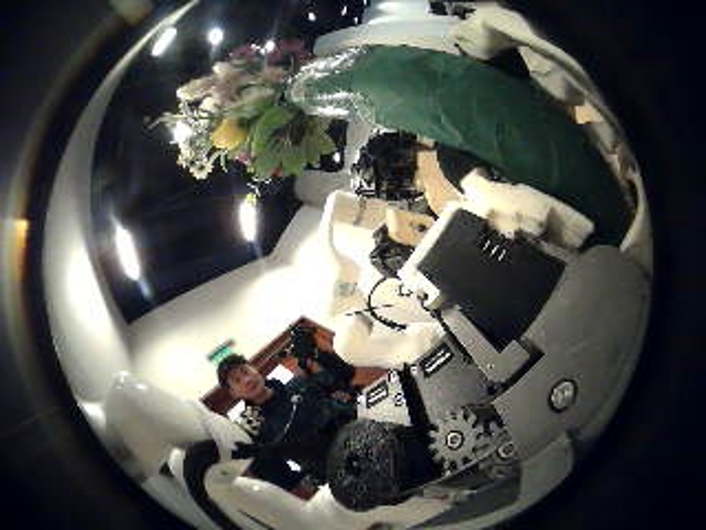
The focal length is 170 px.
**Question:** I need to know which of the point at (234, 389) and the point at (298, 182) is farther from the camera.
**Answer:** Of the point at (234, 389) and the point at (298, 182), the more distant from the viewpoint is the point at (298, 182).

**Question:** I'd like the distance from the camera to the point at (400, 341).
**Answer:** The z-distance from the camera to the point at (400, 341) is 0.41 m.

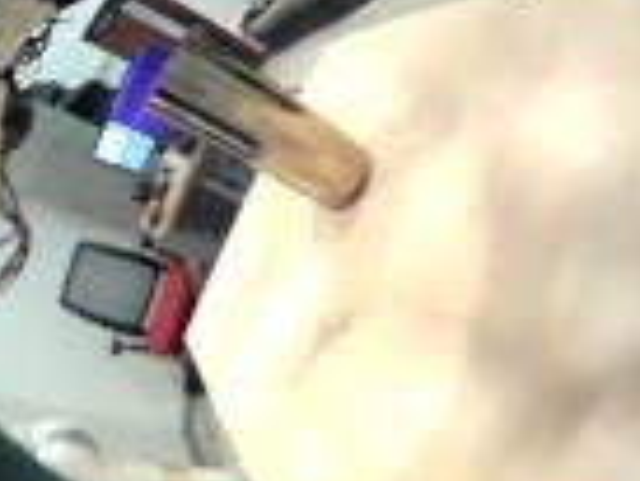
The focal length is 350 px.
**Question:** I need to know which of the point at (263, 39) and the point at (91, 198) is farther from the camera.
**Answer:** Of the point at (263, 39) and the point at (91, 198), the more distant from the viewpoint is the point at (263, 39).

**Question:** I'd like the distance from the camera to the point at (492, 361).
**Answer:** The z-distance from the camera to the point at (492, 361) is 0.25 m.

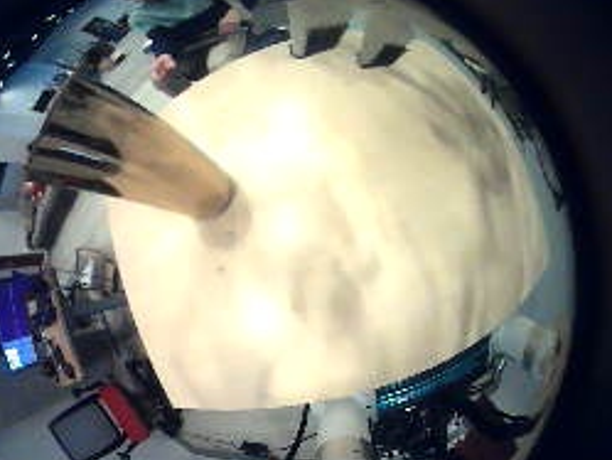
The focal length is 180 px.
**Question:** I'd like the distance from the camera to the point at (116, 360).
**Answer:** The z-distance from the camera to the point at (116, 360) is 0.85 m.

